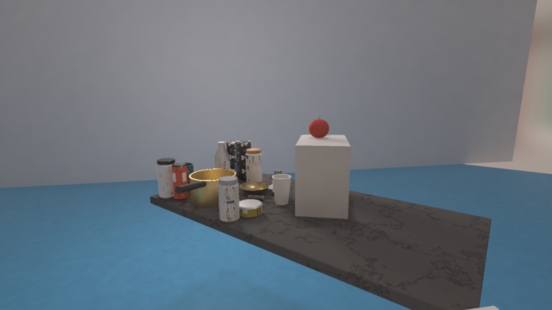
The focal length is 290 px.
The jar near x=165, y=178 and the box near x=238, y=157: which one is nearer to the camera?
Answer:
jar
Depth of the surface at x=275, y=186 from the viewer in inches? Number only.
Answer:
40.2
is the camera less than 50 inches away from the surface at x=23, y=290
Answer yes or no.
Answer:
No.
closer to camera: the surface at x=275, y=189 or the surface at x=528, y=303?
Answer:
surface at x=275, y=189
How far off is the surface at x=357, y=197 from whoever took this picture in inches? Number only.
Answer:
43.6
